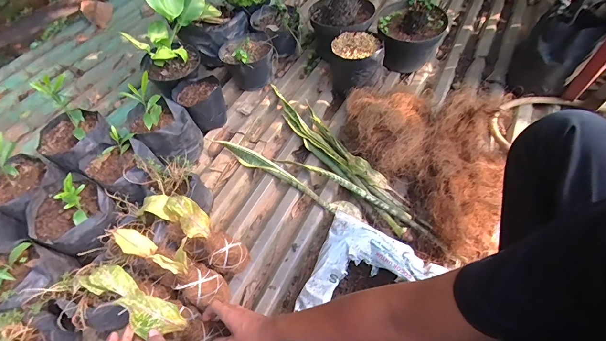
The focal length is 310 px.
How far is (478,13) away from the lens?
1.24 metres

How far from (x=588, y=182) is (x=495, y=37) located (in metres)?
0.98

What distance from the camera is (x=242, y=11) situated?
1.03 metres

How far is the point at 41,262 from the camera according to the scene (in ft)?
2.04

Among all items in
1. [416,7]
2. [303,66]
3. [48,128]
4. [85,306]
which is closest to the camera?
[85,306]

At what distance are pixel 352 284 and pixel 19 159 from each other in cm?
81.6

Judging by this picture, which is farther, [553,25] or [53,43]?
[53,43]

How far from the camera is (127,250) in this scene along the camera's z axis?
0.60m

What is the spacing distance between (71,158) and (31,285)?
0.927 ft

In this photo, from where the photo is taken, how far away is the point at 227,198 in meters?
0.83

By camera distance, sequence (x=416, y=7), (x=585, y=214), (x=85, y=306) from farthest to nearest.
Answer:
(x=416, y=7) > (x=85, y=306) > (x=585, y=214)

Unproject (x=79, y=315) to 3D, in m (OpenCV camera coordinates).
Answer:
(-0.413, 0.269, 0.585)

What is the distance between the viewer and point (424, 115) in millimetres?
790

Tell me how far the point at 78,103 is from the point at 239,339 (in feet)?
3.01

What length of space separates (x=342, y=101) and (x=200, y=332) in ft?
2.44

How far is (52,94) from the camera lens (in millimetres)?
1065

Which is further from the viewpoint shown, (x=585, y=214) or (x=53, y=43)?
(x=53, y=43)

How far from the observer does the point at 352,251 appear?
2.132ft

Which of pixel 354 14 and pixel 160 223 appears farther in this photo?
pixel 354 14

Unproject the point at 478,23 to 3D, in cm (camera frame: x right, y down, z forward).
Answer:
(68.8, -57.4, 122.5)

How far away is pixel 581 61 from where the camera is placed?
80.4 cm

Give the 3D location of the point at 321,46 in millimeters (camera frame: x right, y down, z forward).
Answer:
(62, -412, 1047)
